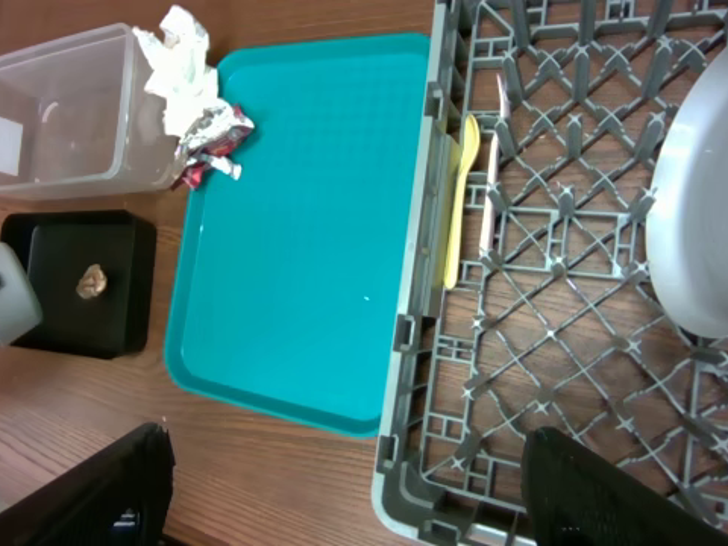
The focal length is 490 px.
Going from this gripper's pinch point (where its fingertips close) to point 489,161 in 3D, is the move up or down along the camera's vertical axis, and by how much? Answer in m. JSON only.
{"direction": "up", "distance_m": 0.132}

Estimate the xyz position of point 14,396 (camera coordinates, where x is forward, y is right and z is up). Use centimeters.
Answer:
(70.7, -52.0, -18.4)

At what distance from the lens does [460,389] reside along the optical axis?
0.46 metres

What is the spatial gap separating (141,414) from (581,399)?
1.661 ft

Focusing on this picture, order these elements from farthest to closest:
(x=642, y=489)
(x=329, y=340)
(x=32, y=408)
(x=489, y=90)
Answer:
(x=32, y=408) → (x=329, y=340) → (x=489, y=90) → (x=642, y=489)

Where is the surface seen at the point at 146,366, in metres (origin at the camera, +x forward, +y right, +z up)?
(0.614, -0.277, -0.118)

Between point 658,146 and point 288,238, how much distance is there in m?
0.36

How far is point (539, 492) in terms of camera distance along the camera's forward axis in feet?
0.29

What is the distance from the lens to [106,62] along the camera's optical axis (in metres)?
0.62

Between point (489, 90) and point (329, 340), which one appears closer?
point (489, 90)

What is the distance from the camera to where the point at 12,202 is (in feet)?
2.47

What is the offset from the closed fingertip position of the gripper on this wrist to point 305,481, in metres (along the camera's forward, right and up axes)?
(0.421, -0.058, -0.185)

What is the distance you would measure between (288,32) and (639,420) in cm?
54.3

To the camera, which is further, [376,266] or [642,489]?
[376,266]

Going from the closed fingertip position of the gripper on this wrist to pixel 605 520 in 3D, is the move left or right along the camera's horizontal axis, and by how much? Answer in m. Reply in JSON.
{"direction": "right", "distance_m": 0.037}

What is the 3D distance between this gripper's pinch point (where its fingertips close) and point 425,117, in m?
0.34

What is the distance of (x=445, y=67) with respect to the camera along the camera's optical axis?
410 millimetres

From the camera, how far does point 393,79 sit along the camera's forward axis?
1.703 feet

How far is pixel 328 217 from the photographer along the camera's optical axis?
1.747 ft

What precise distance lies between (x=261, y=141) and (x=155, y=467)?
20.95 inches

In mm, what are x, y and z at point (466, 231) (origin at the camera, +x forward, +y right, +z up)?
(466, 96, 39)

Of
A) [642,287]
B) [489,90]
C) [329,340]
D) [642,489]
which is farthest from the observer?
[329,340]

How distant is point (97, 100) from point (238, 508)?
0.59m

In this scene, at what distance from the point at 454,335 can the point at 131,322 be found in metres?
0.39

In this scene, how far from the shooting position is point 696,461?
0.38 m

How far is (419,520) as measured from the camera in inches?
14.98

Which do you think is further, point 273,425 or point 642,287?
point 273,425
